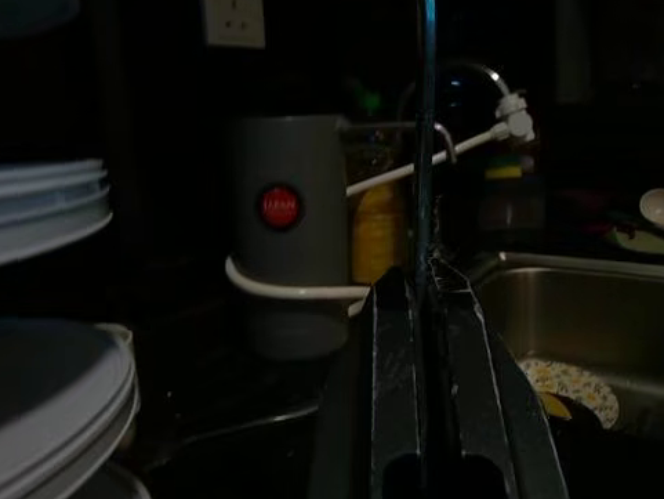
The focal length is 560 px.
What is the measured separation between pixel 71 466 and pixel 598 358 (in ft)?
2.69

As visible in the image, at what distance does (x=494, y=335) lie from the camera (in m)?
0.08

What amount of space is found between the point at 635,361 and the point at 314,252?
58.5 cm

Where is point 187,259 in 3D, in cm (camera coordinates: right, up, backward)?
(-14.7, -0.9, -58.6)

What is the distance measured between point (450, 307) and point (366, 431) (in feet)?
0.08

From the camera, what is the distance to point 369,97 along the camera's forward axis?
650 mm

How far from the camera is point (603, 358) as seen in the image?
86.0cm

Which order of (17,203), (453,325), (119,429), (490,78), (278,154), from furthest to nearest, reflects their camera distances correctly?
(490,78) → (278,154) → (119,429) → (17,203) → (453,325)

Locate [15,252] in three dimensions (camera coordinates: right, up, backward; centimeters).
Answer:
(-11.6, -0.1, -21.6)

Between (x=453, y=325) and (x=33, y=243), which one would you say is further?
(x=33, y=243)

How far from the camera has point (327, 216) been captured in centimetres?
54.0

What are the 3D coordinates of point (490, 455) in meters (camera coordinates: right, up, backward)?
(0.018, -0.024, -0.065)

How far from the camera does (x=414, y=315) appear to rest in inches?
3.42

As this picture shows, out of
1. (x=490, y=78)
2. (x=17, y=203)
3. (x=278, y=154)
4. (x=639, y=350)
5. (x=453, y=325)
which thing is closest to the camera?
(x=453, y=325)

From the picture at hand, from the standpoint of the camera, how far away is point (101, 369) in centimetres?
30.2

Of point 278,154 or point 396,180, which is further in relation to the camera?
point 396,180

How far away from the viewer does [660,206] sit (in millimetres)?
972

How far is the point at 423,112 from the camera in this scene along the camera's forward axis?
8.9cm

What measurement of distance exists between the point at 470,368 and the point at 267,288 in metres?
0.47

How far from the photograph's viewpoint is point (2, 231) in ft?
0.69

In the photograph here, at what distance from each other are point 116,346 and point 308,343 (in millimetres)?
252

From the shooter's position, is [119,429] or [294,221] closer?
[119,429]

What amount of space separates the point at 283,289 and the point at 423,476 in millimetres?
468
